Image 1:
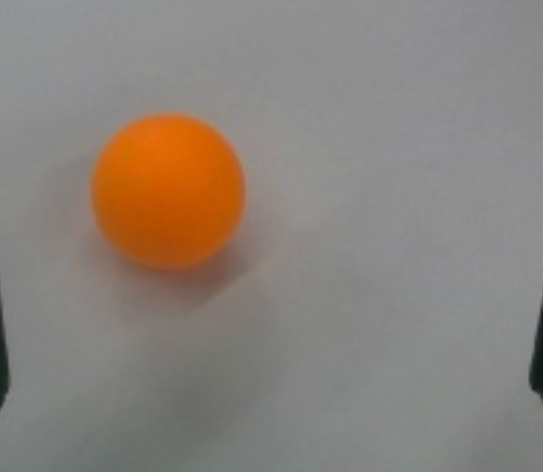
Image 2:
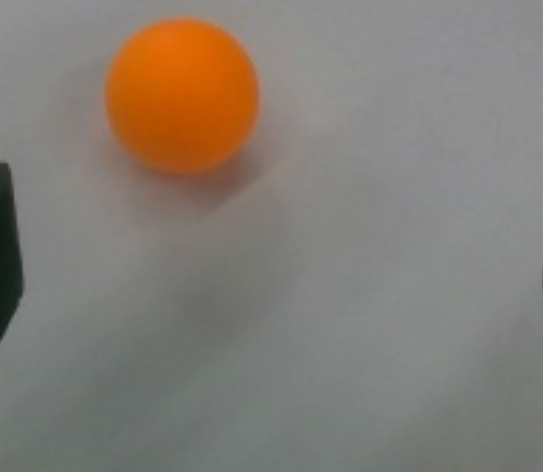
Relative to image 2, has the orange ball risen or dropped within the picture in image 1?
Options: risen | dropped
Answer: dropped
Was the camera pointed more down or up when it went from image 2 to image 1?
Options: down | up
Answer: up
